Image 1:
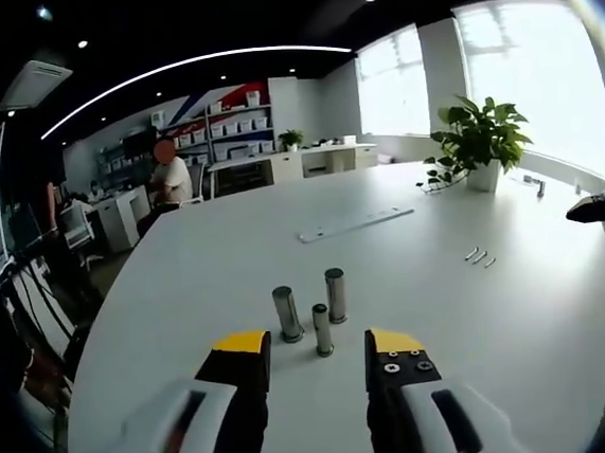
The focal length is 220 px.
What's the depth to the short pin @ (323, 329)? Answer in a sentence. That's 7.3 inches.
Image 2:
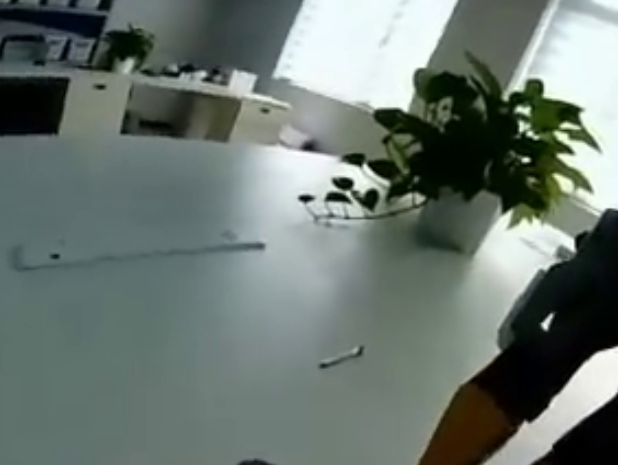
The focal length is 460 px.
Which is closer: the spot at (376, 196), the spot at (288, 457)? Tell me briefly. Going with the spot at (288, 457).
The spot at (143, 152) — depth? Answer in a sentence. It's about 34.8 inches away.
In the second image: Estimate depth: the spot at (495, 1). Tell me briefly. About 101.3 inches.
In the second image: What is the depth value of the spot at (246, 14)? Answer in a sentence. It's about 191.0 inches away.
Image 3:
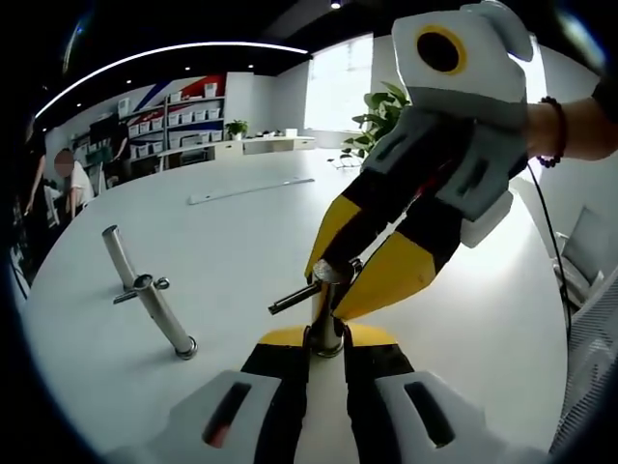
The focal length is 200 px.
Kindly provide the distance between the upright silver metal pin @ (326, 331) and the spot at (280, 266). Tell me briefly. Just about 3.9 inches.
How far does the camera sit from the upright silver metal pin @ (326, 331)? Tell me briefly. Looks like 4.3 inches.
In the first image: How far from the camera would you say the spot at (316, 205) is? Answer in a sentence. The depth is 25.0 inches.
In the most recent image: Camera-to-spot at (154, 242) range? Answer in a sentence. The camera is 8.1 inches from the spot at (154, 242).
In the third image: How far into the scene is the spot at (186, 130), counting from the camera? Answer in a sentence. The depth is 143.1 inches.
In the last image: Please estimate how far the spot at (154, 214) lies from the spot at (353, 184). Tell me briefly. Best guess: 14.4 inches.
